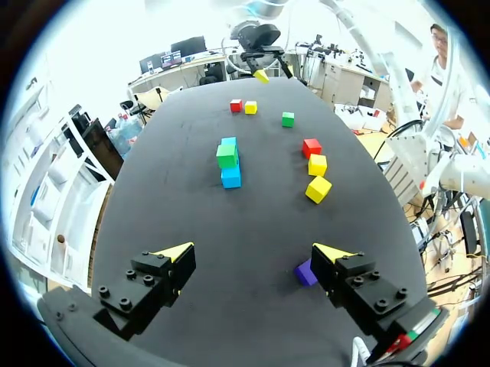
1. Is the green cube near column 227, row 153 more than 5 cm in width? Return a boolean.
False
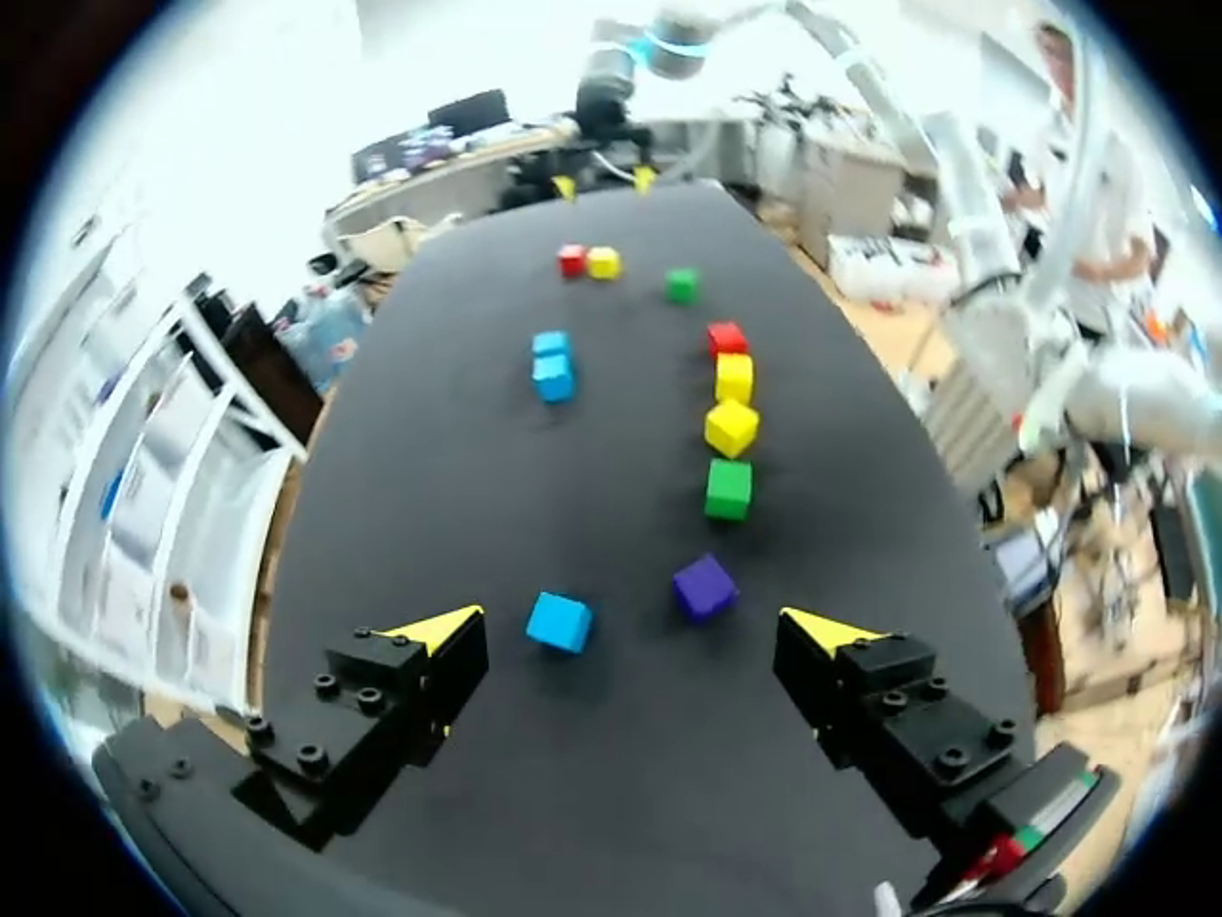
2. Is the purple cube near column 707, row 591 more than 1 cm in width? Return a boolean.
True
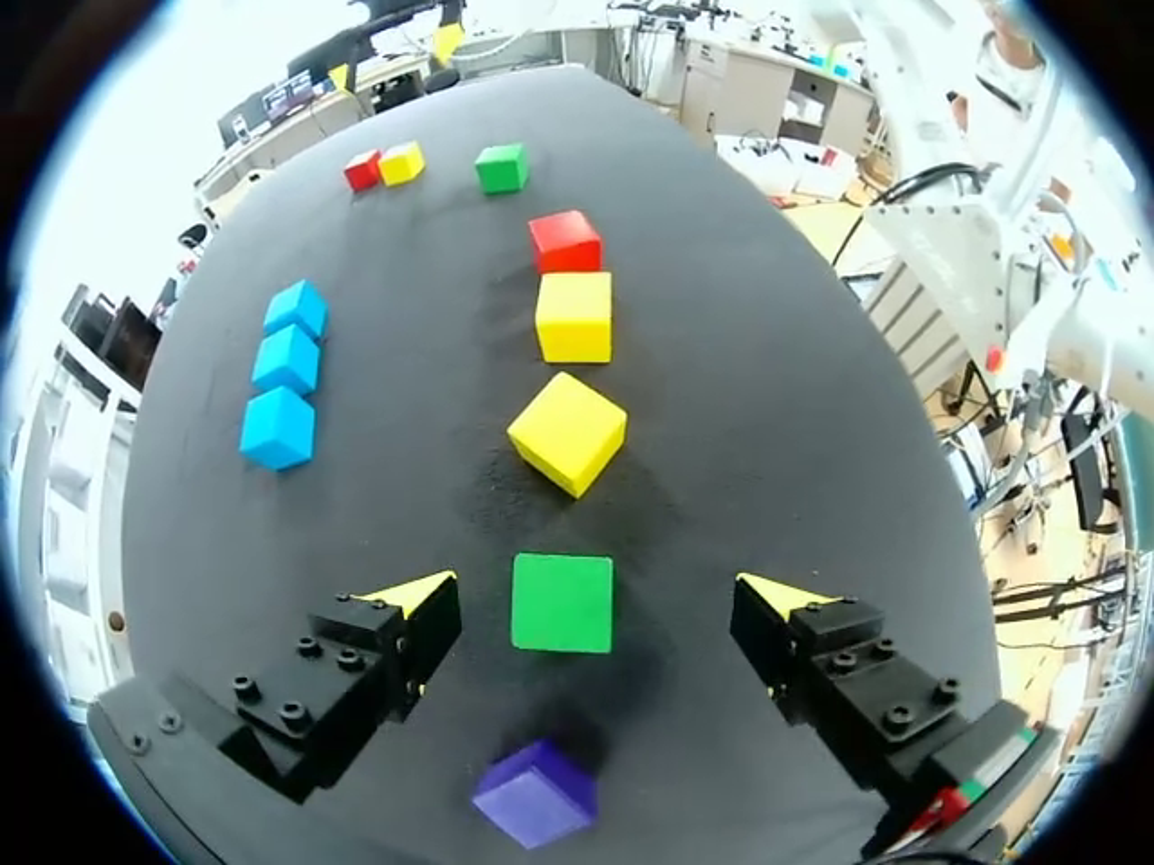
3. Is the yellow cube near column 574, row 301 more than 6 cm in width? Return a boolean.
False
